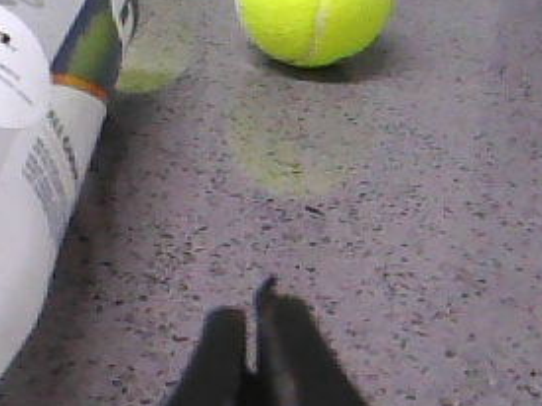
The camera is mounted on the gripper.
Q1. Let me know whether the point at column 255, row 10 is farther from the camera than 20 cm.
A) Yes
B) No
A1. A

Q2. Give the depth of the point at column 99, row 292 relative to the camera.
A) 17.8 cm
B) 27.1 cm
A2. B

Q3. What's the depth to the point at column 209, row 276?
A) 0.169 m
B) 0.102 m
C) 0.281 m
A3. C

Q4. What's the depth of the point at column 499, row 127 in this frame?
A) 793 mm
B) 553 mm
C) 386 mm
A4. C

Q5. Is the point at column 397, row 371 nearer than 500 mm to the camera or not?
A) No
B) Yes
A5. B

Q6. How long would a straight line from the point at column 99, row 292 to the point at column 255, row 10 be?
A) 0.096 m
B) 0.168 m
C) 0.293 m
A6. B

